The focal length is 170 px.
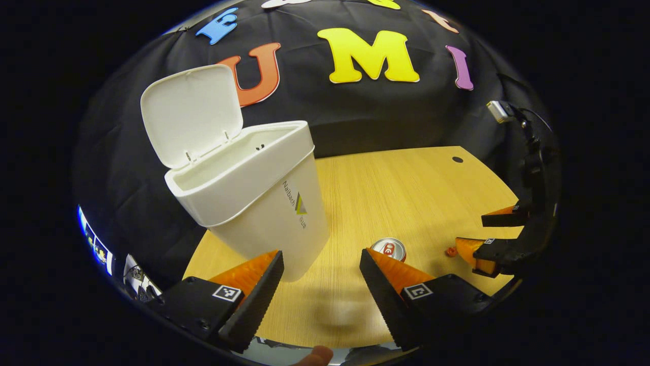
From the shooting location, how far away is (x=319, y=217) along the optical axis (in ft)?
0.964

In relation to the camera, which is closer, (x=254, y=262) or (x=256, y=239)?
(x=254, y=262)

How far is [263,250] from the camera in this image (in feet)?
0.572

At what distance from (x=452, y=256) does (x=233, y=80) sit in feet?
2.065

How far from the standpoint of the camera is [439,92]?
0.433 metres

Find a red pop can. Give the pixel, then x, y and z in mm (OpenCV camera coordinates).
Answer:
(389, 249), at (95, 110, 207)

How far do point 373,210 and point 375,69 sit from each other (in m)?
0.534

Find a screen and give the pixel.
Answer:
[93,239]

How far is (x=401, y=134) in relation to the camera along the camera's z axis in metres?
0.570

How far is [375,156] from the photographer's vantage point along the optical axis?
619 millimetres

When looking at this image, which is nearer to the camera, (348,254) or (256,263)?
(256,263)

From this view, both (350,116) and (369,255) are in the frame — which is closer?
(369,255)

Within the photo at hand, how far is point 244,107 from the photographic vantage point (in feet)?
1.582

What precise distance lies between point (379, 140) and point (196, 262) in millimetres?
782

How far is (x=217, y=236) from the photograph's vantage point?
0.453 feet

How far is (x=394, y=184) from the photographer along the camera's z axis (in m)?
0.477

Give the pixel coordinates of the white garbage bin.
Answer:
(264, 203)

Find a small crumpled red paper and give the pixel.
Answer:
(451, 251)

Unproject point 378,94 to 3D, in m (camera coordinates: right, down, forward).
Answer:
(0.188, -0.355, 0.471)

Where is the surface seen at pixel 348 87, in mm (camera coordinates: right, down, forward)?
(79, -366, 462)

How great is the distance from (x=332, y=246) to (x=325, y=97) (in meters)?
0.511
